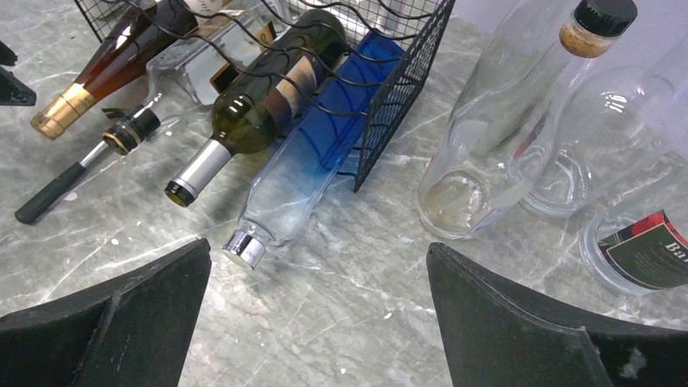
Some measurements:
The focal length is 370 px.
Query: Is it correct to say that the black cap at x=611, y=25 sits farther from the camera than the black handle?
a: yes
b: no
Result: b: no
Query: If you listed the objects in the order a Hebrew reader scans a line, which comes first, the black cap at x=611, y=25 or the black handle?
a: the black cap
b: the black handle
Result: a: the black cap
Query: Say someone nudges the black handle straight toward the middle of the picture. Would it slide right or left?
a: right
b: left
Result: a: right
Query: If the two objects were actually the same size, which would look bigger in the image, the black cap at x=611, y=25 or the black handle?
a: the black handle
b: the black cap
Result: b: the black cap
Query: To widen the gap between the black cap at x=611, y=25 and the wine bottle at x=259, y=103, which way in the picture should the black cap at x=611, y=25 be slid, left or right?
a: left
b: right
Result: b: right
